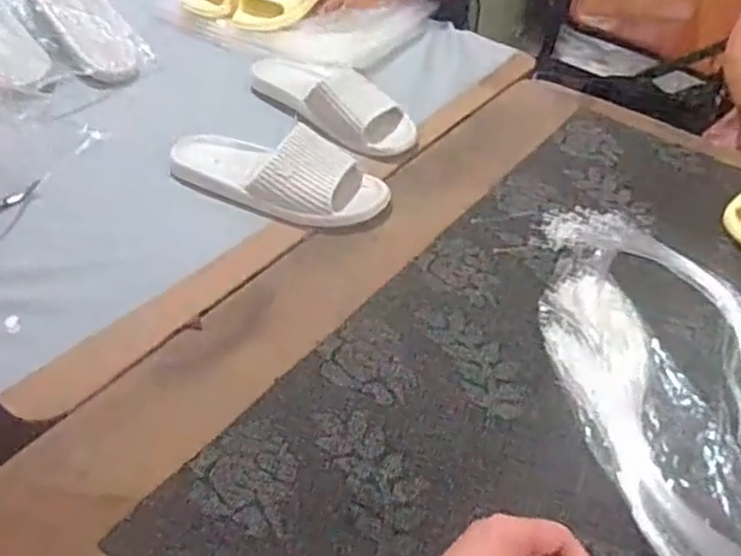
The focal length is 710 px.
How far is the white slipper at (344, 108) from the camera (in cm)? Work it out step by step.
Edges: (265, 58), (410, 149)
Physical span parallel to the image plane ≈ 24.1 cm
Apparent span = √((410 − 265)² + (149 − 58)²) = 171 px
Depth = focal length × physical span / apparent span = 710 × 24.1 / 171 = 100.1 cm
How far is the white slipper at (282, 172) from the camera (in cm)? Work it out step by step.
Edges: (186, 136), (382, 212)
Physical span parallel to the image plane ≈ 25.5 cm
Apparent span = √((382 − 186)² + (212 − 136)²) = 210 px
Depth = focal length × physical span / apparent span = 710 × 25.5 / 210 = 86.2 cm
